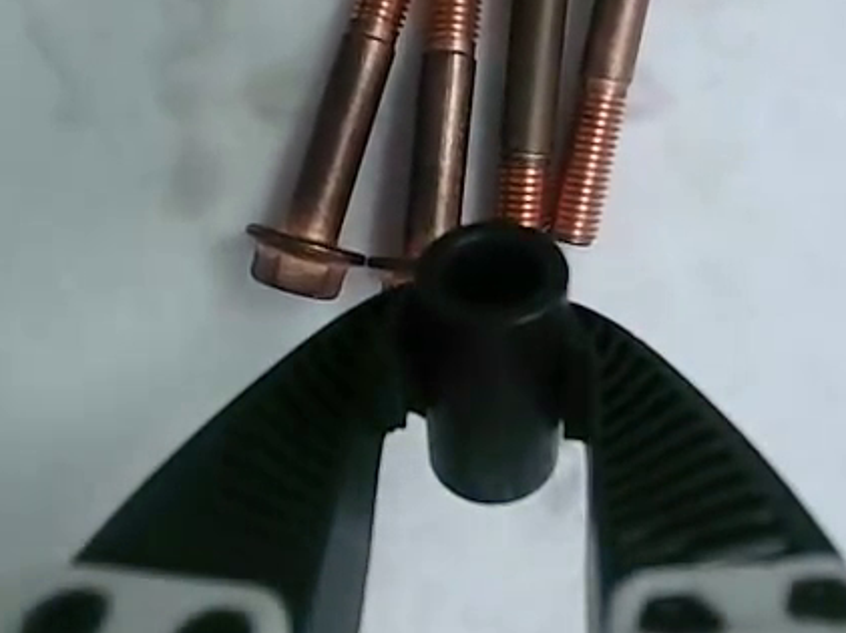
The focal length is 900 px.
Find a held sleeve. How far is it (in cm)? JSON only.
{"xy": [493, 362], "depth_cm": 12.1}
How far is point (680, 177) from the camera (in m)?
0.17
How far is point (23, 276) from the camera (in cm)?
16.3
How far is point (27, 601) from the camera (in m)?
0.07
